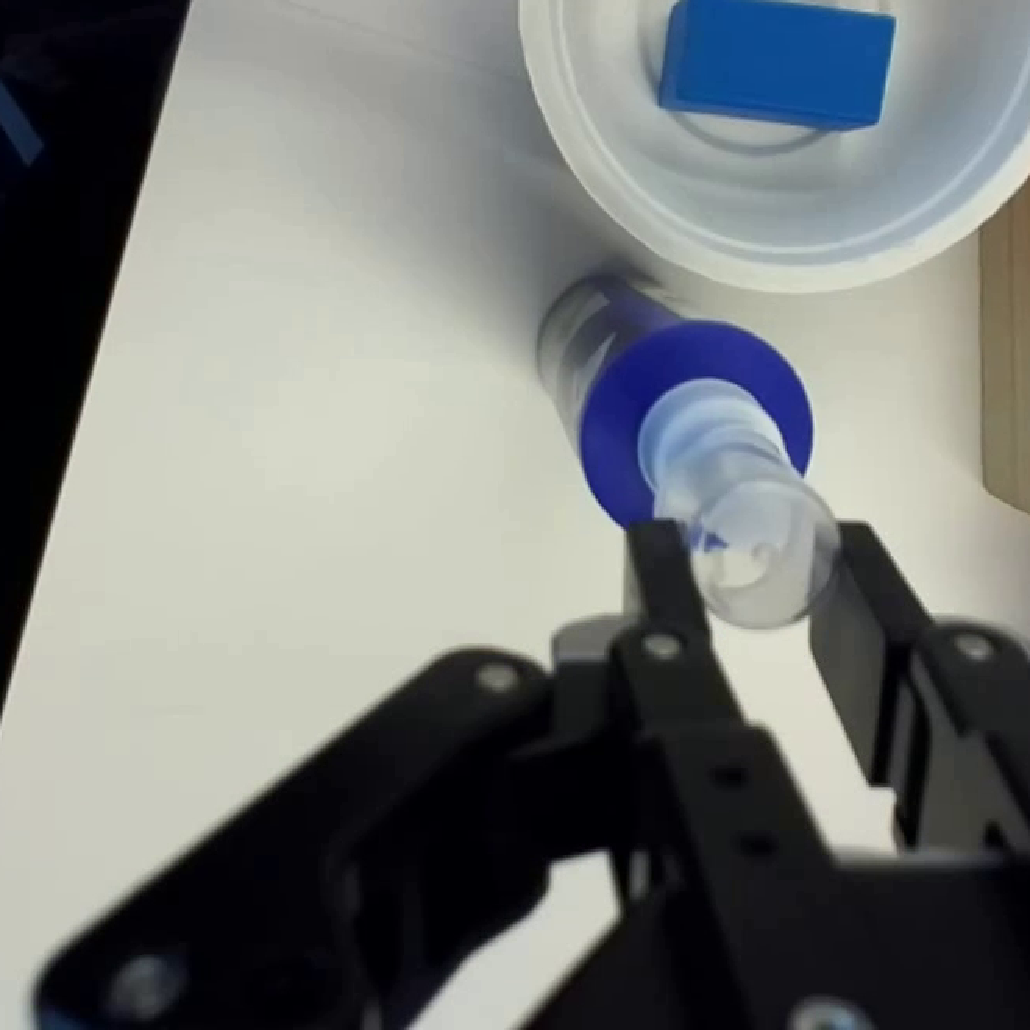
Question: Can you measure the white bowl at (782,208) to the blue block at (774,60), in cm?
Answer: 4.5

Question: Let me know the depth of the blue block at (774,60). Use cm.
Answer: 32.7

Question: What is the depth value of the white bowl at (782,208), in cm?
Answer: 35.1

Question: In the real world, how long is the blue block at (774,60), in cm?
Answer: 6.3

